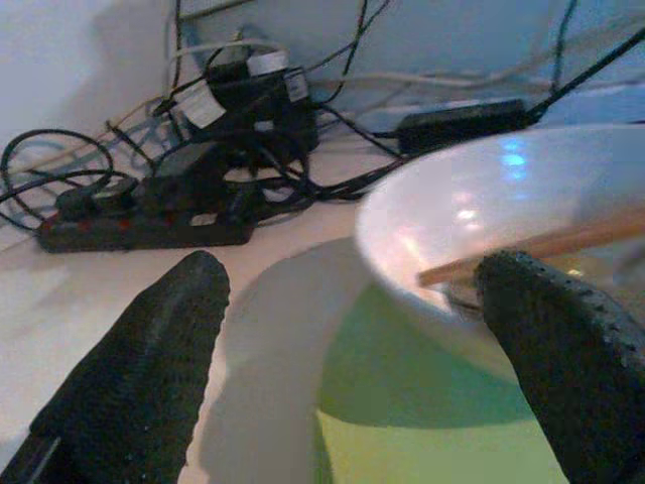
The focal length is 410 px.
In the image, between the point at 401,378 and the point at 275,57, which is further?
the point at 275,57

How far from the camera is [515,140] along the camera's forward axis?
220mm

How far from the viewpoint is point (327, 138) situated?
21.85 inches

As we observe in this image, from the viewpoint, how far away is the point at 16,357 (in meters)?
0.287

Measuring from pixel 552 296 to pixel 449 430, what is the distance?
0.103m

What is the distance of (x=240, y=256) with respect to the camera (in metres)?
0.341

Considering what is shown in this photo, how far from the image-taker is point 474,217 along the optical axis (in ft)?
0.740

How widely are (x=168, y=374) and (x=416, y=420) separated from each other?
0.400 feet

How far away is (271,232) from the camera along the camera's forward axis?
36.5 cm

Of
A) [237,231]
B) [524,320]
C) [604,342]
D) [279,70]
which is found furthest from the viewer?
[279,70]

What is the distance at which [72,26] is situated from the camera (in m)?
0.497

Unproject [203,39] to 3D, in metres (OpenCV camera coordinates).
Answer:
(-0.183, -0.309, 0.617)

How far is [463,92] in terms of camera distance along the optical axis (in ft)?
1.488

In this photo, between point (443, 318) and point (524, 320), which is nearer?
point (524, 320)

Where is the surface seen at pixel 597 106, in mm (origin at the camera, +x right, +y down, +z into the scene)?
(265, -134, 394)

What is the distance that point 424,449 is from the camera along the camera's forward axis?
152 millimetres

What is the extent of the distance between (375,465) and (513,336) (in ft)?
0.294

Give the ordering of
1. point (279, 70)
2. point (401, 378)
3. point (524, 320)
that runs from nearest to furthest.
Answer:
1. point (524, 320)
2. point (401, 378)
3. point (279, 70)

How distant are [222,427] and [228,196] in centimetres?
22.1

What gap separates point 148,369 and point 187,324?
0.015 meters

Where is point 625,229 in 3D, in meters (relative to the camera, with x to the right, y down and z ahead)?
(0.109, -0.005, 0.148)

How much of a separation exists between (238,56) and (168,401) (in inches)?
22.43

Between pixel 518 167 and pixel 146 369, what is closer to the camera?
pixel 146 369
